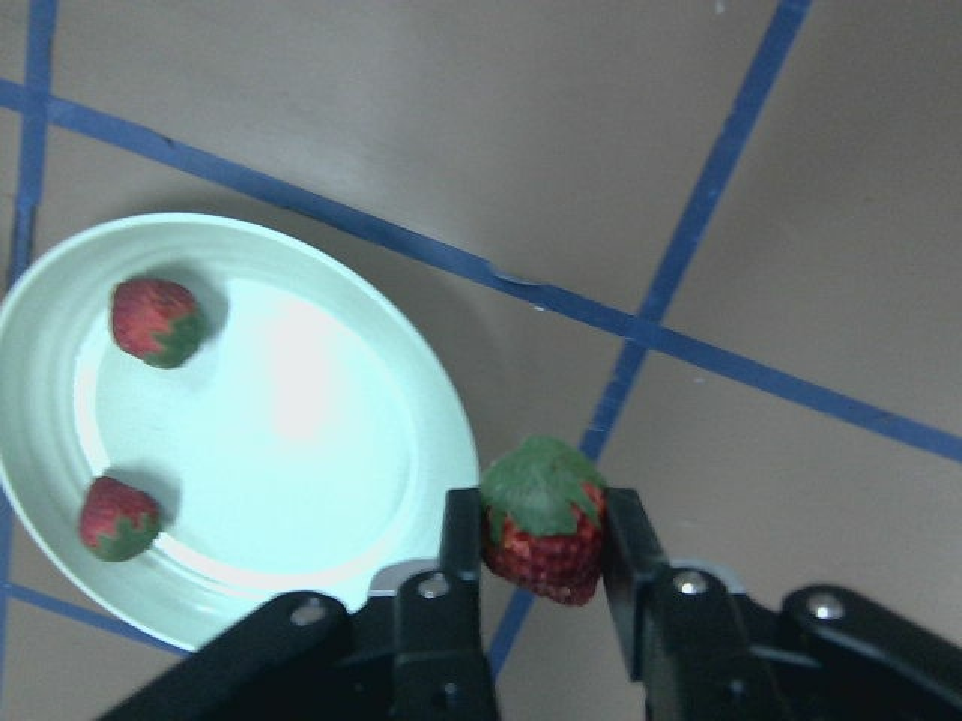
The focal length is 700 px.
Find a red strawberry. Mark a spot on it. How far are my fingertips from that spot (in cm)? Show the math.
Where the fingertips would meet: pixel (543, 528), depth ≈ 15.9 cm
Red strawberry: pixel (543, 491), depth ≈ 13.9 cm
Ahead = object depth - fingertip depth = 13.9 - 15.9 = -2.0 cm
Right of the fingertips ≈ -0.1 cm
Down from the fingertips ≈ -1.2 cm
Distance = √(ahead² + right² + down²) = √((-2.0)² + (-0.1)² + (-1.2)²) = 2.3 cm
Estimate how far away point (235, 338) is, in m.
0.275
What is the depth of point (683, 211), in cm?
25.1
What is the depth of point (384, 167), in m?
0.253
